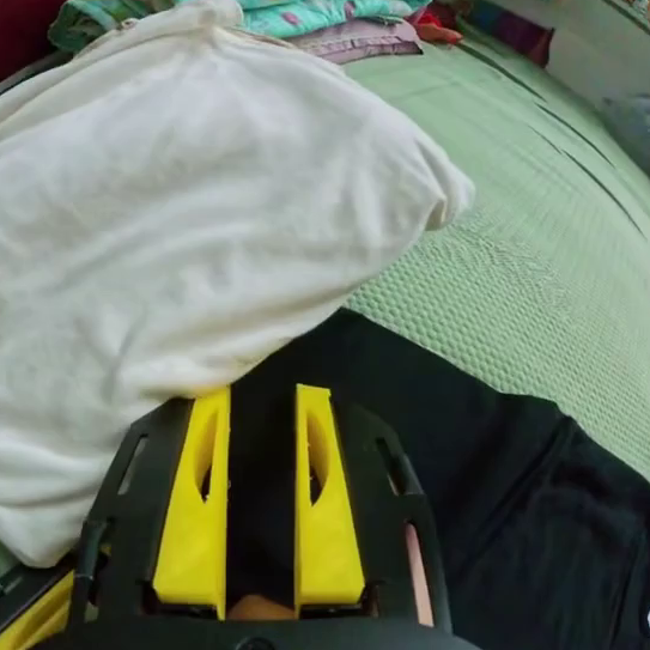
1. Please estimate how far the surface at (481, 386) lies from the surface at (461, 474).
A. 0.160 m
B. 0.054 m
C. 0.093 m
B
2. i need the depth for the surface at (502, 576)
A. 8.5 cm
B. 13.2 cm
B
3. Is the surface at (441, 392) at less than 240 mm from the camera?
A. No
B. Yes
B
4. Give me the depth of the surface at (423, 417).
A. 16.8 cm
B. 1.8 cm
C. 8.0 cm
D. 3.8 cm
A
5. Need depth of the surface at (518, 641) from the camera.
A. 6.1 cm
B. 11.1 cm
B
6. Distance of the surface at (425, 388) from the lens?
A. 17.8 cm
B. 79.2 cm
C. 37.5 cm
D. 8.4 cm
A
